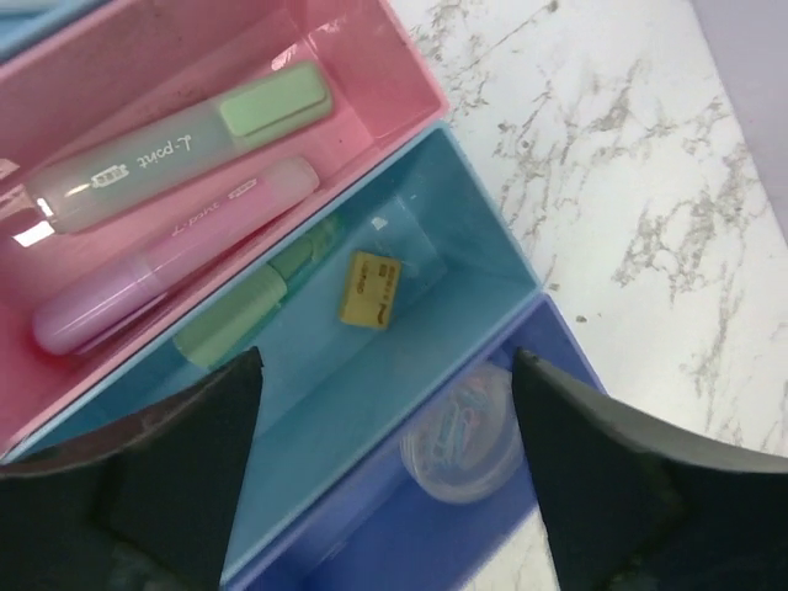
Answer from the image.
In this image, how far are the gripper's fingertips from the light blue bin at (342, 382)?
Approximately 3 in.

The pink bin at (138, 60): left or right of the hand?
Left.

Distance of the pink bin at (138, 60) from the lens?
Approximately 6 in.

